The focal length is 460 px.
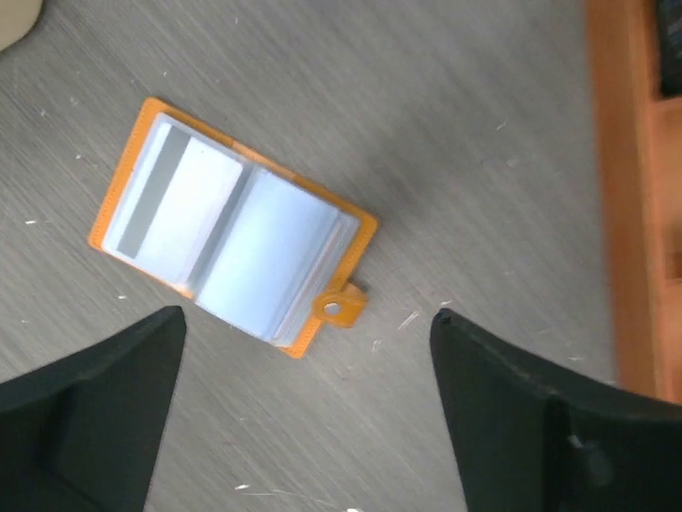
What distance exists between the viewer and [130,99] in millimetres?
276

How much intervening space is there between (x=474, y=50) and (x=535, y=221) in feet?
0.334

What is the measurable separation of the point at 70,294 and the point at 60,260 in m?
0.024

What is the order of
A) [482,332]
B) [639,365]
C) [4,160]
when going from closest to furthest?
[482,332] < [639,365] < [4,160]

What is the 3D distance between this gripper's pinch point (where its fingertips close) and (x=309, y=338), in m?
0.146

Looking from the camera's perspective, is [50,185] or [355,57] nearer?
[355,57]

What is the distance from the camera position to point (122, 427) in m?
0.099

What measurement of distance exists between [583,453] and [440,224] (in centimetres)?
21.7

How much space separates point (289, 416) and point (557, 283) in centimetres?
19.0

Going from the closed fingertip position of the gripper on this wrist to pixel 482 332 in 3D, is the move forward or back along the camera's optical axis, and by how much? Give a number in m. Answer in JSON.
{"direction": "back", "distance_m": 0.029}

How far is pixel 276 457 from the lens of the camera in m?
0.316

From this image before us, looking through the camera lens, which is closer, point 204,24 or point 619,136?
point 619,136

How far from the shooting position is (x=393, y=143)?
0.271 metres

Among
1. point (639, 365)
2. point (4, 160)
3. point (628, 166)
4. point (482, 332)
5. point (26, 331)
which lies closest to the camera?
point (482, 332)

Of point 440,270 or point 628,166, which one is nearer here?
point 628,166

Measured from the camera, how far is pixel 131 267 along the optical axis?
0.975 ft

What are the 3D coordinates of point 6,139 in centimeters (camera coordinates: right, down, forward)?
(-21.8, -7.6, 28.6)

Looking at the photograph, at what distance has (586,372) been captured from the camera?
289mm

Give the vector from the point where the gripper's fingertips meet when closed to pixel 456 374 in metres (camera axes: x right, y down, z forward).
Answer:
(0.043, 0.012, -0.025)

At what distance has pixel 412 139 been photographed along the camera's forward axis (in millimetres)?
270

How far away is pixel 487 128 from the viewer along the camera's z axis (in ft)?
0.871

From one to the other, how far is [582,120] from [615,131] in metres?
0.023

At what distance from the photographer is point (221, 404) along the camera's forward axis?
31.2 cm

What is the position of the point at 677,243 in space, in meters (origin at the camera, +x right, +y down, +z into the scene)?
(0.187, -0.007, 0.266)

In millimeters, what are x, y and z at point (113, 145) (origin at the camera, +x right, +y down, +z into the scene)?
(-144, -70, 282)

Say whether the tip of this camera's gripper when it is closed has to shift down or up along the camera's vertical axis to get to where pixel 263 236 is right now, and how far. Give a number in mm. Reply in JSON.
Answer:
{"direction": "up", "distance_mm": 32}
